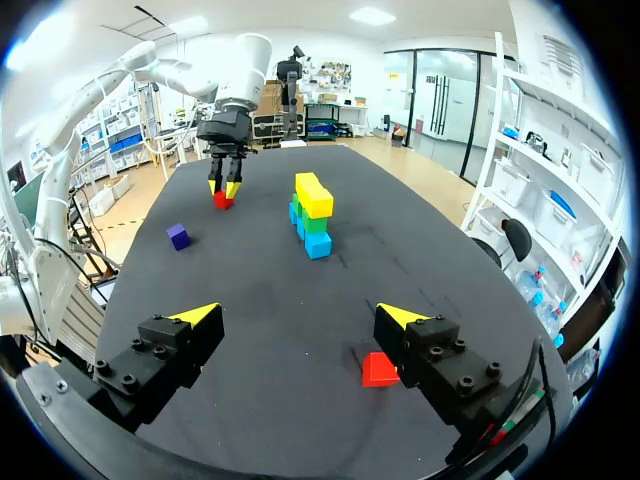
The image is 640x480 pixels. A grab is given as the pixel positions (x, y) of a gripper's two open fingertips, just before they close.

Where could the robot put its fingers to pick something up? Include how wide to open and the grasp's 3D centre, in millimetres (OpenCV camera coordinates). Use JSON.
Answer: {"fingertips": [[167, 248], [191, 234]], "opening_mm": 51, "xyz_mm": [-222, 13, 322]}

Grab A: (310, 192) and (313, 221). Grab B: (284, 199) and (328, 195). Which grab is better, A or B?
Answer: B

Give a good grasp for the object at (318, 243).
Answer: [[285, 209], [345, 211]]

